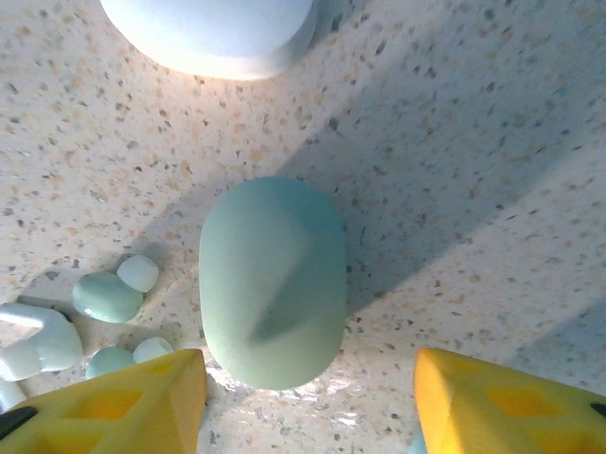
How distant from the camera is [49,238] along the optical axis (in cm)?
12.8

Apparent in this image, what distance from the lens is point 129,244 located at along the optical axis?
12.7 centimetres

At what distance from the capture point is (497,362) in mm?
122

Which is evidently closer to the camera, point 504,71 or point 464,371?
point 464,371

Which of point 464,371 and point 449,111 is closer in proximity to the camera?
point 464,371

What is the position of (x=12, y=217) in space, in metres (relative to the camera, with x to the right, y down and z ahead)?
(-0.102, -0.005, 0.128)

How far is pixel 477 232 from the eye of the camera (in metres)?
0.119

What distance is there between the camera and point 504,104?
0.116 meters

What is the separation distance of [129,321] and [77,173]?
0.054 metres

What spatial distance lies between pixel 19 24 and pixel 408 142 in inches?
5.35

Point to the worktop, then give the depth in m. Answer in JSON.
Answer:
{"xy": [492, 143], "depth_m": 0.117}

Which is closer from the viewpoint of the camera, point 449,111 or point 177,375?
point 177,375

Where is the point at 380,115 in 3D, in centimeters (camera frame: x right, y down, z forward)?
(2.4, -3.7, 11.9)

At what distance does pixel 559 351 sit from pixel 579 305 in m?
0.016

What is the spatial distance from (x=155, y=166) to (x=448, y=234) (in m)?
0.099

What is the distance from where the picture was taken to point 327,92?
11.9 cm

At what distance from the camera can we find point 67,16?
0.402 ft

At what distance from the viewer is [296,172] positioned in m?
0.122
